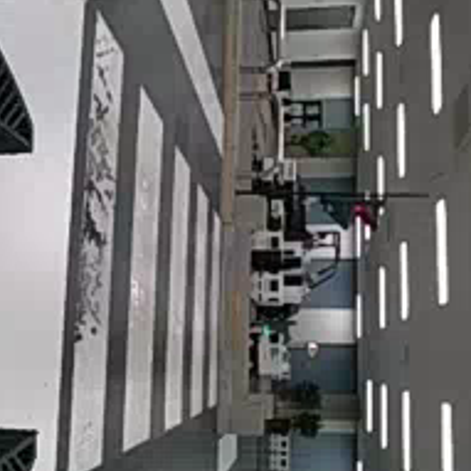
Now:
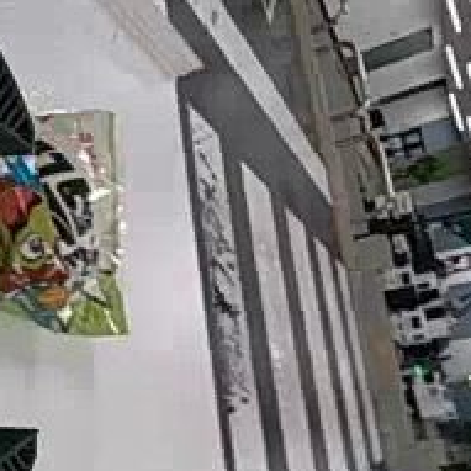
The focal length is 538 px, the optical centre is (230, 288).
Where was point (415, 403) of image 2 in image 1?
[256, 359]
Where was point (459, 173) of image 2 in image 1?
[345, 156]
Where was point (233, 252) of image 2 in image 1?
[113, 180]
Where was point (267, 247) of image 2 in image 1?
[149, 184]
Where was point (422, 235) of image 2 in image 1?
[299, 206]
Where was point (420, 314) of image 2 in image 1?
[279, 278]
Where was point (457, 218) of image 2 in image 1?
[333, 197]
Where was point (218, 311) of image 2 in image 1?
[85, 237]
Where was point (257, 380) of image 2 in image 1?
[111, 314]
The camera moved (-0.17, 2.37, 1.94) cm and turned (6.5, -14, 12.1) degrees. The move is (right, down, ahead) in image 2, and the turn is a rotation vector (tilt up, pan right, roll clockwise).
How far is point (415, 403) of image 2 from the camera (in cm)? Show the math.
Same point in image 1: (256, 359)
Lens distortion: small
Corrected for the turn = (256, 359) rotated by (-6.5, 14, -12.1) degrees = (416, 405)
Parallax in y = 405 - 403 = 2 px, too small to triangulate
Depth by eye ≈ 872.0 cm
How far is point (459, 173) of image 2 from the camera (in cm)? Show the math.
Same point in image 1: (345, 156)
Lens distortion: small
Corrected for the turn = (345, 156) rotated by (-6.5, 14, -12.1) degrees = (461, 175)
Parallax in x = 461 - 459 = 2 px, too small to triangulate
Depth by eye ≈ 1250.1 cm
